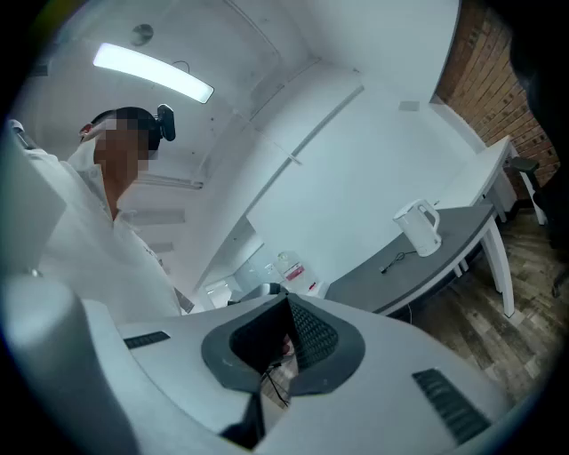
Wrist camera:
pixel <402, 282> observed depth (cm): 49
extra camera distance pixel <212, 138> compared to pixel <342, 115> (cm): 57
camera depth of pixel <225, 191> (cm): 195
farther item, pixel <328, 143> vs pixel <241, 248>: pixel <241, 248>
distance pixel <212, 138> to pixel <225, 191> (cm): 89
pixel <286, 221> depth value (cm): 154
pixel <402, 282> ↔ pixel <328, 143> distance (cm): 137
